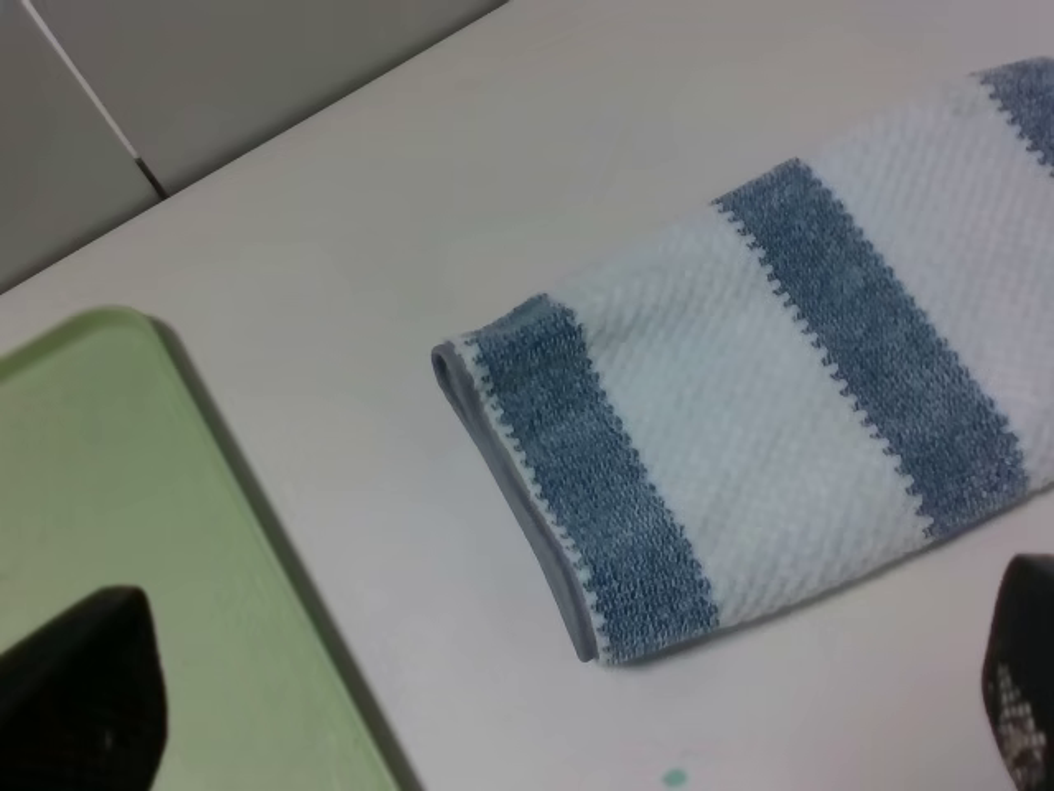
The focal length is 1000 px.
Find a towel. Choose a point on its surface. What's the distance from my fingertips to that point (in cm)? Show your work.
Where the fingertips would meet: pixel (561, 645), depth ~ 12.4 cm
Towel: pixel (792, 391), depth ~ 43.0 cm
Ahead = object depth - fingertip depth = 43.0 - 12.4 = 30.6 cm
Right of the fingertips ~ 10.8 cm
Down from the fingertips ~ -3.5 cm
Straight-line distance = sqrt(ahead**2 + right**2 + down**2) = sqrt(30.6**2 + 10.8**2 + (-3.5)**2) = 32.6 cm
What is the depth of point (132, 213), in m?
0.59
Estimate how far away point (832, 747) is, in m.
0.39
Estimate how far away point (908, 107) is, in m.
0.43
